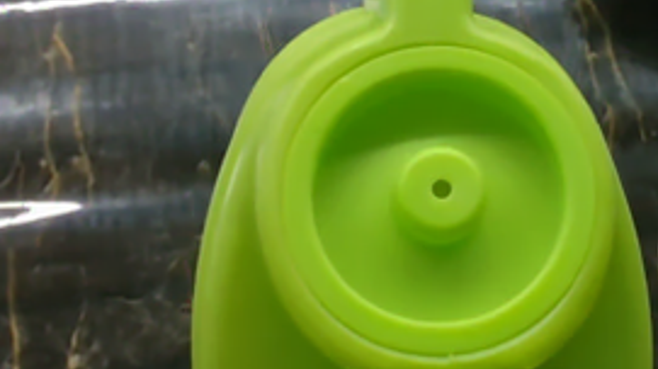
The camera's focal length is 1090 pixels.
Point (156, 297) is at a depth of 55.2cm.
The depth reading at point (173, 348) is 54.3cm.
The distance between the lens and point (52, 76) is 59.8cm.
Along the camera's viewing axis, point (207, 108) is 59.2cm out.
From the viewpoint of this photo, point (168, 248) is 56.2cm away.
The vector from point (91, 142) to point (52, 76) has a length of 4.5cm.
